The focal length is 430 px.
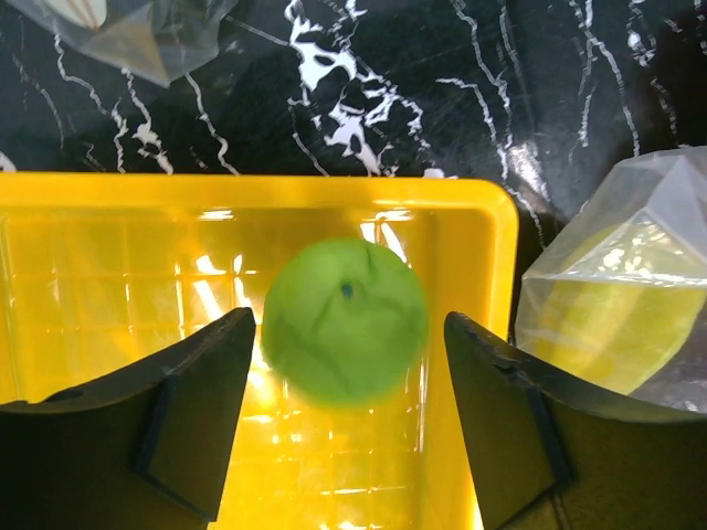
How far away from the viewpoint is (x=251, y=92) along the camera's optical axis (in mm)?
210

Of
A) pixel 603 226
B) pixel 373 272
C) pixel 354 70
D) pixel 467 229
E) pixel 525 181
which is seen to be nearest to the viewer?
pixel 373 272

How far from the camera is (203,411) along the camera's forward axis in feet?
0.32

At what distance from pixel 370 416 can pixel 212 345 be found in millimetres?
168

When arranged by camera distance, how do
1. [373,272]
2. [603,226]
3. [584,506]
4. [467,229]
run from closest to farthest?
[584,506] < [373,272] < [603,226] < [467,229]

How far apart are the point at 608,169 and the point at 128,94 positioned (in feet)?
0.84

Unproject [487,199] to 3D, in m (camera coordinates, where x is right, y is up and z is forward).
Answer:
(0.053, 0.028, 0.172)

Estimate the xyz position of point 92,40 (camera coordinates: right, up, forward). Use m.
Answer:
(-0.120, 0.105, 0.195)

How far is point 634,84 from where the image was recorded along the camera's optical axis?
0.24m

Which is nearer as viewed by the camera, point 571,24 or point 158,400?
point 158,400

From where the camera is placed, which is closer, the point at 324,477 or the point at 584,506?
the point at 584,506

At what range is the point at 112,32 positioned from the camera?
195 mm

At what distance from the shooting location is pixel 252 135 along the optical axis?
0.21 metres

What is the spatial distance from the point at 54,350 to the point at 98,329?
2.4cm

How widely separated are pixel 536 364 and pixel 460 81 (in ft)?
0.57

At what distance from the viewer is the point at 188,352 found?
99mm

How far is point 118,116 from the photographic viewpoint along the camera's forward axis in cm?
20.3

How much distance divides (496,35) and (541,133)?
5.6cm

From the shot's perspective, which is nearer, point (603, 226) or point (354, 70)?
point (603, 226)

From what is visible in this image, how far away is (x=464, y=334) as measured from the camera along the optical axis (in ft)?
0.40

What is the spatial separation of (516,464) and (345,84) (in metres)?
0.19

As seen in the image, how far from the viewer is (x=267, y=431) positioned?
0.24 metres

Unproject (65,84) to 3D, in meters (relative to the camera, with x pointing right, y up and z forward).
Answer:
(-0.134, 0.086, 0.198)
